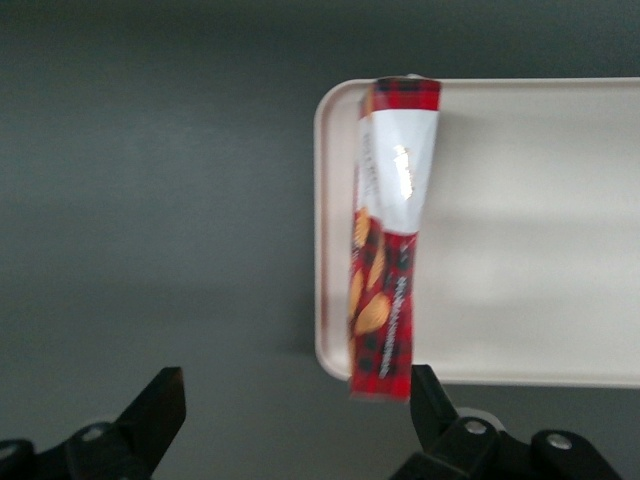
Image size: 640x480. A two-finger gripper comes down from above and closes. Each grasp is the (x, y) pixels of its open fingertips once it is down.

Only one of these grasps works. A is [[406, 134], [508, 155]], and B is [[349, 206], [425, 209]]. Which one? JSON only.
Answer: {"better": "B", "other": "finger_hits_object"}

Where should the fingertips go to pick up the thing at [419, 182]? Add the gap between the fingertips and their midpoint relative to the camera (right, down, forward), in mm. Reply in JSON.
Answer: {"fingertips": [[342, 238], [425, 244]], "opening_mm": 56, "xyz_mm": [41, -2, 263]}

